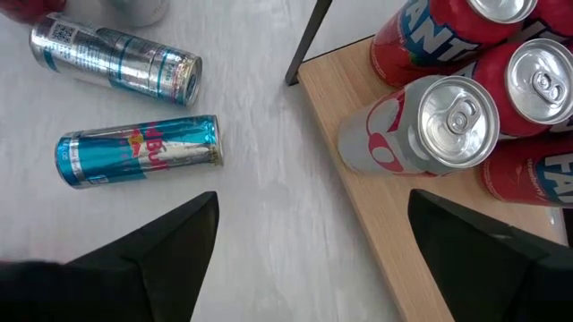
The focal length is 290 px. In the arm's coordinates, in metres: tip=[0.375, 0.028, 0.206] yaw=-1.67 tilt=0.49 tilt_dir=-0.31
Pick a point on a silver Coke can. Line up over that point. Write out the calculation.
Silver Coke can: pixel (424, 133)
Where the gripper would land: (273, 199)
Gap right in the picture ≈ 0.074 m
Gap up in the picture ≈ 0.041 m
Picture right, in the arm's axes = (cos(yaw), sin(yaw)) = (cos(-1.67), sin(-1.67)) = (-0.099, -0.995)
Picture up, in the arm's axes = (-sin(yaw), cos(yaw)) = (0.995, -0.099)
Move = gap right × picture right + gap up × picture up = 0.074 × (-0.099, -0.995) + 0.041 × (0.995, -0.099) = (0.033, -0.078) m
Goal = tip + move = (0.375, 0.028) + (0.033, -0.078) = (0.408, -0.050) m
Distance to move = √(0.033² + (-0.078)²) = 0.085 m
Lined up before moving (within 0.02 m)? 0.085 ≥ 0.02, so no
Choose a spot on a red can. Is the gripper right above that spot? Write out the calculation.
Red can: pixel (439, 31)
Where the gripper would land: (273, 199)
Gap right in the picture ≈ 0.101 m
Gap up in the picture ≈ 0.116 m
Picture right, in the arm's axes = (cos(yaw), sin(yaw)) = (cos(-1.67), sin(-1.67)) = (-0.099, -0.995)
Picture up, in the arm's axes = (-sin(yaw), cos(yaw)) = (0.995, -0.099)
Move = gap right × picture right + gap up × picture up = 0.101 × (-0.099, -0.995) + 0.116 × (0.995, -0.099) = (0.105, -0.112) m
Goal = tip + move = (0.375, 0.028) + (0.105, -0.112) = (0.480, -0.084) m
Distance to move = √(0.105² + (-0.112)²) = 0.154 m
Lined up (within 0.02 m)? 0.154 ≥ 0.02, so no
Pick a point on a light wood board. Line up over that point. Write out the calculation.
Light wood board: pixel (343, 85)
Where the gripper would land: (273, 199)
Gap right in the picture ≈ 0.065 m
Gap up in the picture ≈ 0.113 m
Picture right, in the arm's axes = (cos(yaw), sin(yaw)) = (cos(-1.67), sin(-1.67)) = (-0.099, -0.995)
Picture up, in the arm's axes = (-sin(yaw), cos(yaw)) = (0.995, -0.099)
Move = gap right × picture right + gap up × picture up = 0.065 × (-0.099, -0.995) + 0.113 × (0.995, -0.099) = (0.106, -0.076) m
Goal = tip + move = (0.375, 0.028) + (0.106, -0.076) = (0.481, -0.048) m
Distance to move = √(0.106² + (-0.076)²) = 0.130 m
Lined up before moving (within 0.02 m)? 0.130 ≥ 0.02, so no
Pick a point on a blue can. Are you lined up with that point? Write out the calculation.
Blue can: pixel (112, 155)
Where the gripper would land: (273, 199)
Gap right in the picture ≈ -0.142 m
Gap up in the picture ≈ 0.038 m
Picture right, in the arm's axes = (cos(yaw), sin(yaw)) = (cos(-1.67), sin(-1.67)) = (-0.099, -0.995)
Picture up, in the arm's axes = (-sin(yaw), cos(yaw)) = (0.995, -0.099)
Move = gap right × picture right + gap up × picture up = -0.142 × (-0.099, -0.995) + 0.038 × (0.995, -0.099) = (0.052, 0.138) m
Goal = tip + move = (0.375, 0.028) + (0.052, 0.138) = (0.427, 0.166) m
Distance to move = √(0.052² + 0.138²) = 0.147 m
Lined up (within 0.02 m)? 0.147 ≥ 0.02, so no
